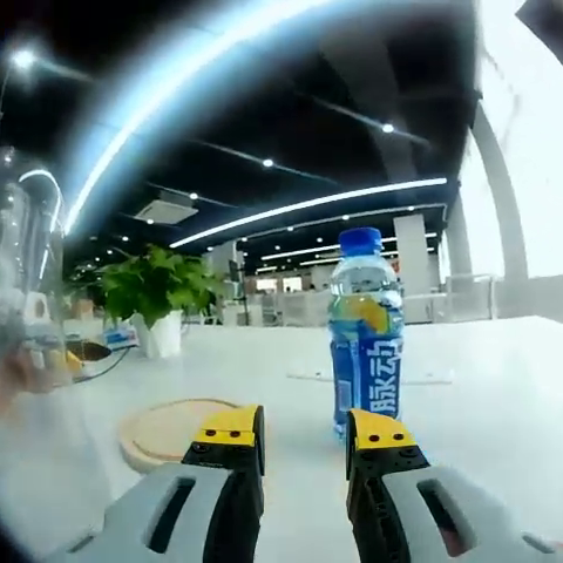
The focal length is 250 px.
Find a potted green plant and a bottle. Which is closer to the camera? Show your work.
Potted green plant: pixel (158, 284), depth: about 54.9 cm
Bottle: pixel (367, 323), depth: about 19.7 cm
Depths: 19.7 < 54.9
Closer to the camera: bottle
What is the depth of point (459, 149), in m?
2.64
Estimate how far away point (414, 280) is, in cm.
471.1
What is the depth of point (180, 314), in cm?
66.6
